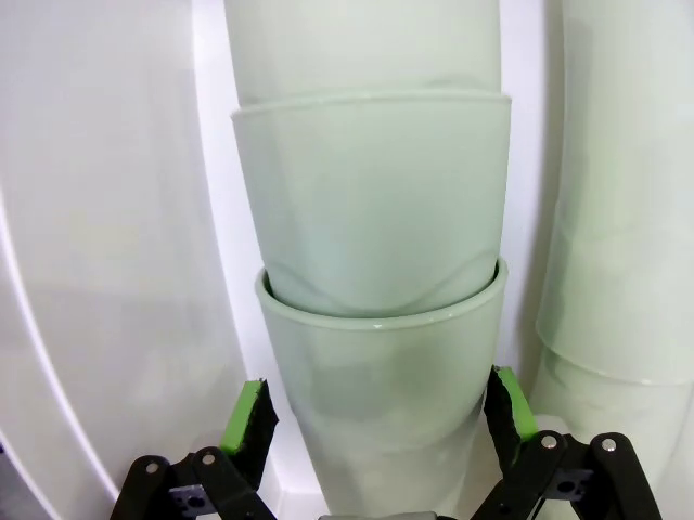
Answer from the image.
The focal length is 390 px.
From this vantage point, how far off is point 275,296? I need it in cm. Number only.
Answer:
10.5
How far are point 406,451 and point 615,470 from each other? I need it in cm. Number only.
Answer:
6.3
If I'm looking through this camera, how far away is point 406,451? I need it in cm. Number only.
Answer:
11.2
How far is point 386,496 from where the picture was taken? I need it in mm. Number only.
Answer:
119
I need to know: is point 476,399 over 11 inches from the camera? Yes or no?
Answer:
No.
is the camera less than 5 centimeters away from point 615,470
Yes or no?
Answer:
No.
